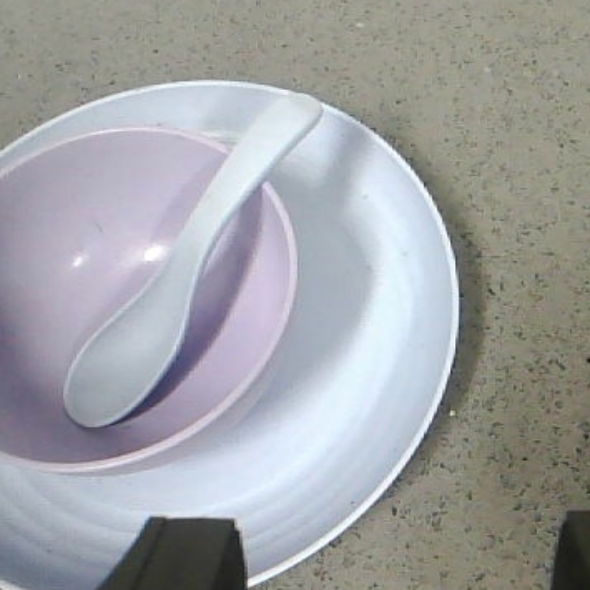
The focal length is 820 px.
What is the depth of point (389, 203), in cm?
34.5
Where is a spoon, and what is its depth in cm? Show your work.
Location: (128, 354)
Edges: (76, 422), (318, 103)
Apparent span = √((318 − 76)² + (422 − 103)²) = 400 px
Physical span ≈ 15.1 cm
Distance from the camera = focal length × physical span ÷ apparent span = 820 × 15.1 ÷ 400 = 31.0 cm
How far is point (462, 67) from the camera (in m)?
0.40
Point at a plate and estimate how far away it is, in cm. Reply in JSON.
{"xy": [361, 363], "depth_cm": 32.6}
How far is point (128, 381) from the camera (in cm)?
31.7
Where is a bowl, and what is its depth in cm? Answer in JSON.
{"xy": [40, 255], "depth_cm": 33.0}
